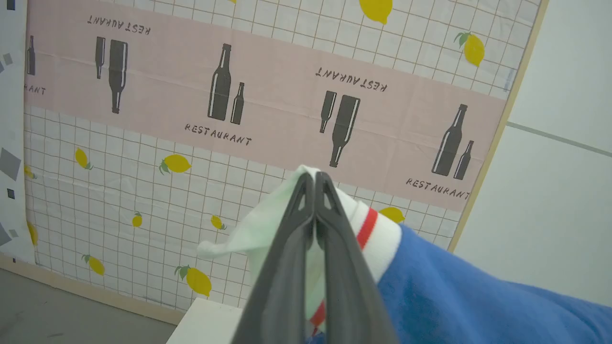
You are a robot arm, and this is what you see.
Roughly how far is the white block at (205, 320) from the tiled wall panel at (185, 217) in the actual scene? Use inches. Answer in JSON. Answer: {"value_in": 12.1}
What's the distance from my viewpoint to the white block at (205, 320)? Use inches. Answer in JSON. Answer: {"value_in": 25.8}
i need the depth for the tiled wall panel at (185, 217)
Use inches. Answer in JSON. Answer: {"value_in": 25.9}
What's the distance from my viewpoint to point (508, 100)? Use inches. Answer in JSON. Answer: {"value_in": 22.1}
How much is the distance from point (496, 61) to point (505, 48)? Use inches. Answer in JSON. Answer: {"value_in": 1.4}
